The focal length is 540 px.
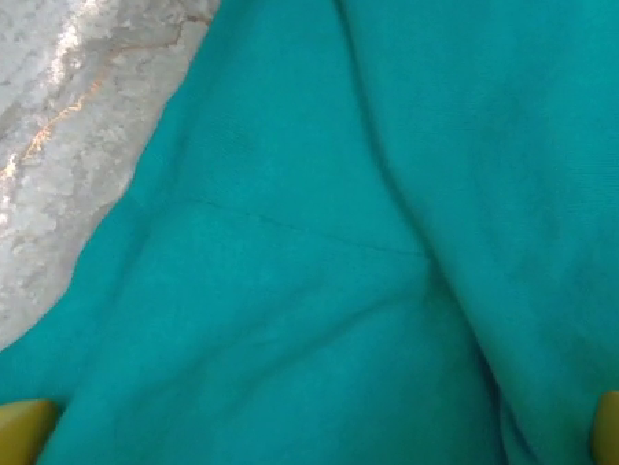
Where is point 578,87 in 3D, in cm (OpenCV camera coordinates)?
(5.1, -2.7, 9.8)

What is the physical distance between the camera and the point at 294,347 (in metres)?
0.096

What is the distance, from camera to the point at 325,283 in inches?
3.83

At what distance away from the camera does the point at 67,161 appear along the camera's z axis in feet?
0.340

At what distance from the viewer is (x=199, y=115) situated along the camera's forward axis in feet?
0.335

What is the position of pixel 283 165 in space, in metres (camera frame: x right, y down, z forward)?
(-0.005, -0.012, 0.099)

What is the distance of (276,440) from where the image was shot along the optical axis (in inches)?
3.68

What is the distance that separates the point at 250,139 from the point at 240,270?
0.080 ft

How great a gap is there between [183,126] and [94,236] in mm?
27

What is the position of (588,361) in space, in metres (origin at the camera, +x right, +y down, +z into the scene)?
(0.050, 0.023, 0.094)

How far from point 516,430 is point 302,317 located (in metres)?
0.044

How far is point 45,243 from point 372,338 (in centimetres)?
6.3

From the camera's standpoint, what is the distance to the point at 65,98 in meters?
0.105

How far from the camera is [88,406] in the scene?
0.292ft

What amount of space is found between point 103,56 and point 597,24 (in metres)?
0.097

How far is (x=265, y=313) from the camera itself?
0.096 meters

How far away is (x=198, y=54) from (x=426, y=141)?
0.049m

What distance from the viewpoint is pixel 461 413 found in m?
0.098
